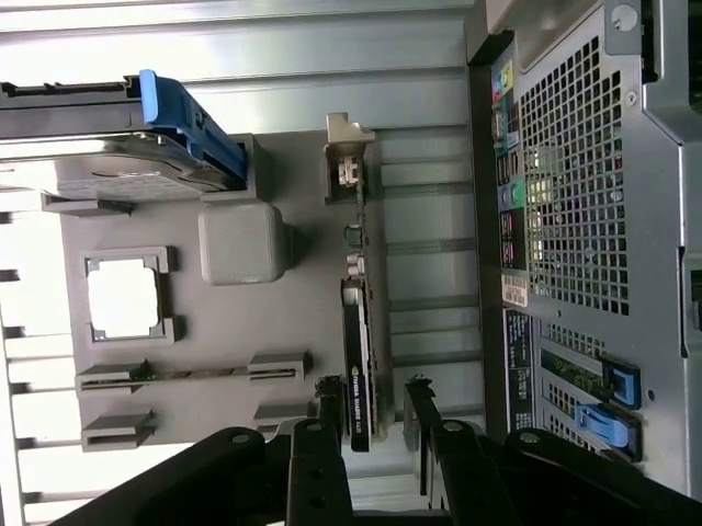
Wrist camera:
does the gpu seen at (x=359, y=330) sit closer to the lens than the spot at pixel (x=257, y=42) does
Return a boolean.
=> True
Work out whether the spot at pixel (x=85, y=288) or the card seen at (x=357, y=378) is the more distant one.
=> The spot at pixel (x=85, y=288)
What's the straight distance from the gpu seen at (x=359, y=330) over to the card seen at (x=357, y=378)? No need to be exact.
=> Approximately 26 mm
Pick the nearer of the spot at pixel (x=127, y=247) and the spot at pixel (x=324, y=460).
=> The spot at pixel (x=324, y=460)
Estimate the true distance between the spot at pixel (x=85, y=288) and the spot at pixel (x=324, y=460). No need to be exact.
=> Approximately 268 mm
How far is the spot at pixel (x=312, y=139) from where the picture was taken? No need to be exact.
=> Approximately 293 mm
